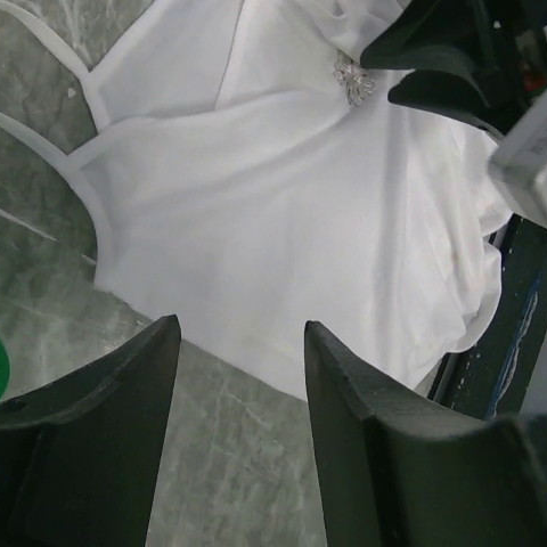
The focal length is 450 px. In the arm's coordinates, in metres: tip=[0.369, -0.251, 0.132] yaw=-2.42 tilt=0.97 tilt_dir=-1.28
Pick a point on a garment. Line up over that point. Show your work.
Garment: at (258, 205)
Where the gripper would land: (142, 301)
Error right in the image: about 0.076 m
Error up in the image: about 0.059 m
Image right, in the arm's axes = (cos(yaw), sin(yaw)) = (cos(-2.42), sin(-2.42)) = (-0.751, -0.661)
Image up, in the arm's axes = (-sin(yaw), cos(yaw)) = (0.661, -0.751)
Move = error right * image right + error up * image up = 0.076 * (-0.751, -0.661) + 0.059 * (0.661, -0.751) = (-0.018, -0.095) m
New position = tip + move = (0.369, -0.251) + (-0.018, -0.095) = (0.351, -0.346) m
Length of the move = sqrt((-0.018)^2 + (-0.095)^2) = 0.097 m
Lined up to begin with (within 0.02 m)? 0.097 >= 0.02, so no
